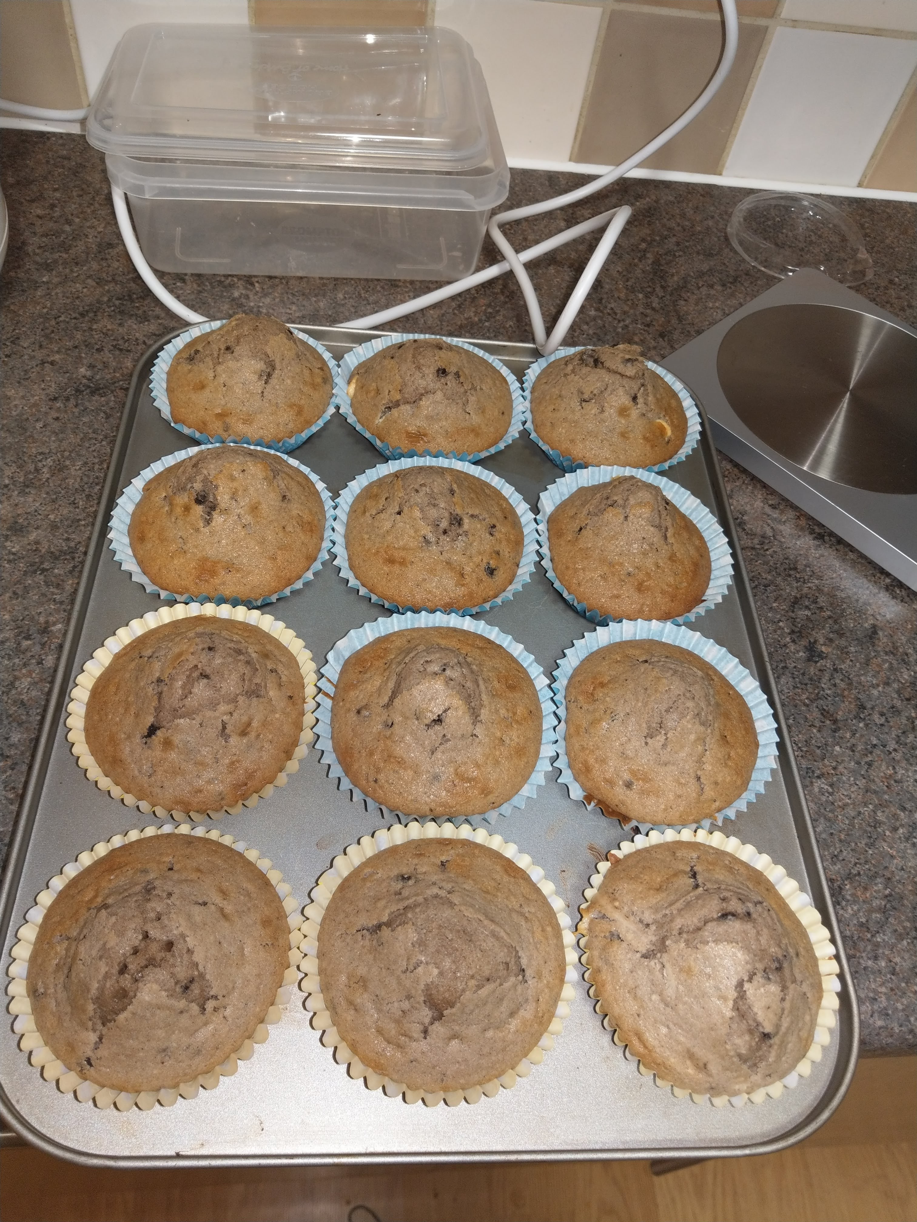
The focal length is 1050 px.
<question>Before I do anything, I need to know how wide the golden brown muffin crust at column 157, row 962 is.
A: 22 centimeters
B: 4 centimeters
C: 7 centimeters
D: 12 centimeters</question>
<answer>C: 7 centimeters</answer>
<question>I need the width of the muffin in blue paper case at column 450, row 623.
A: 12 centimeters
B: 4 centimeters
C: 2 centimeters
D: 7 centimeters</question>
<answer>D: 7 centimeters</answer>
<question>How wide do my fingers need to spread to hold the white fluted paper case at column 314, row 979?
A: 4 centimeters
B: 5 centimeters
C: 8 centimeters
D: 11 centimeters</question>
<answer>C: 8 centimeters</answer>
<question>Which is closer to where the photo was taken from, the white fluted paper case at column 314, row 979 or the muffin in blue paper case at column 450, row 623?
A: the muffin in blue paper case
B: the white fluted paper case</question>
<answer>B: the white fluted paper case</answer>
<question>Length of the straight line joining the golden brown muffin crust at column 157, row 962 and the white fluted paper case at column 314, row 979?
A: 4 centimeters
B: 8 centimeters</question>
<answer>A: 4 centimeters</answer>
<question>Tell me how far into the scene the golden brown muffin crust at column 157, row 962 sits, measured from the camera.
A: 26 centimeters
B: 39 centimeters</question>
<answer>A: 26 centimeters</answer>
